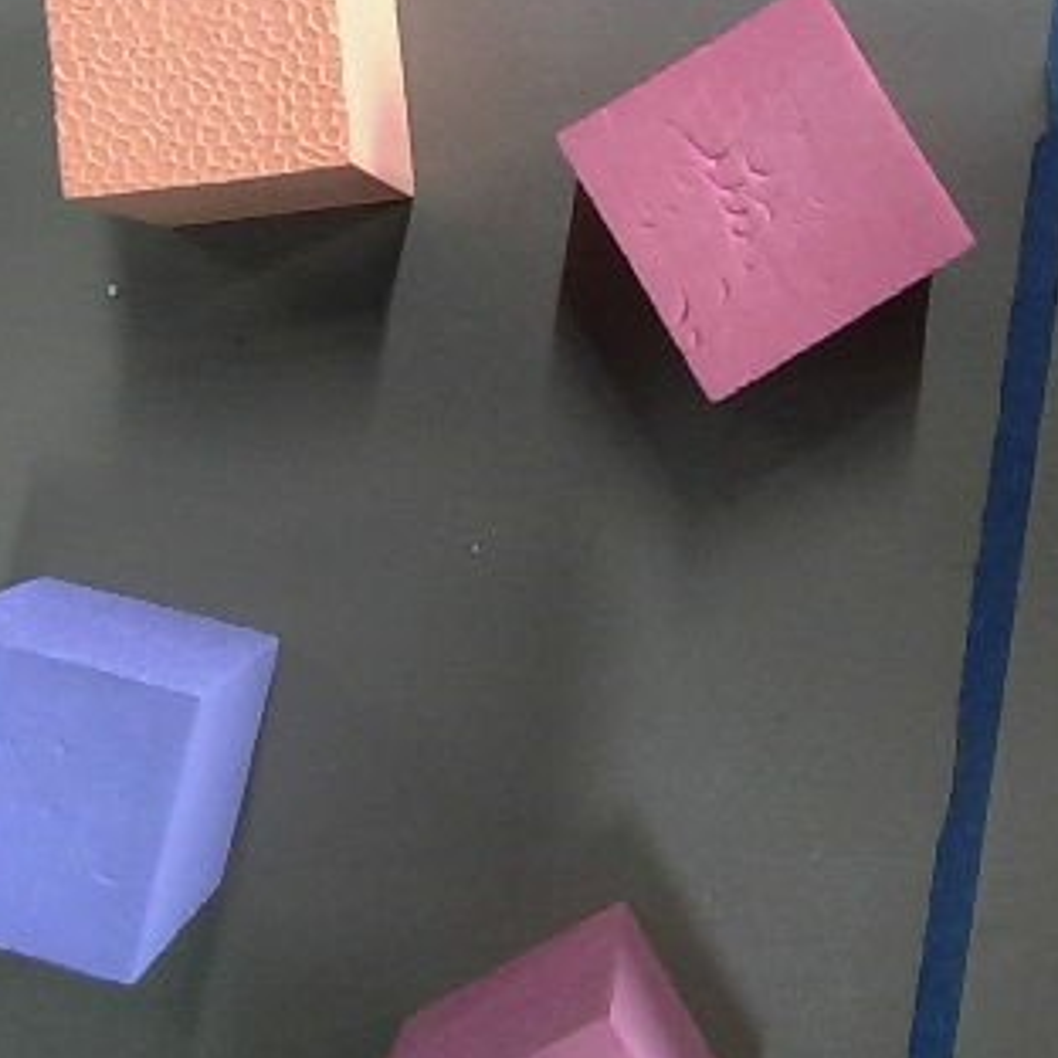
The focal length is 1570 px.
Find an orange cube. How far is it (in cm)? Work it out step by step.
Location: (222, 18)
Opposite edges: (55, 71), (394, 29)
Apparent size = √((394 − 55)² + (71 − 29)²) = 342 px
Physical size ≈ 7.4 cm
Distance = focal length × physical size / apparent size = 1570 × 7.4 / 342 = 34.0 cm
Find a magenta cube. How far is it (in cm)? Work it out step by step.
Location: (757, 178)
Opposite edges: (683, 57), (845, 324)
Apparent size = √((845 − 683)² + (324 − 57)²) = 312 px
Physical size ≈ 6.1 cm
Distance = focal length × physical size / apparent size = 1570 × 6.1 / 312 = 30.7 cm
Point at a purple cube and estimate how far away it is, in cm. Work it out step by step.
Location: (72, 747)
Opposite edges: (19, 949), (110, 595)
Apparent size = √((110 − 19)² + (949 − 595)²) = 366 px
Physical size ≈ 7.7 cm
Distance = focal length × physical size / apparent size = 1570 × 7.7 / 366 = 33.0 cm
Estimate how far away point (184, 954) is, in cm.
36.8
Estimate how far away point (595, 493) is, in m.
0.362
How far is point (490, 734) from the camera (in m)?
0.363
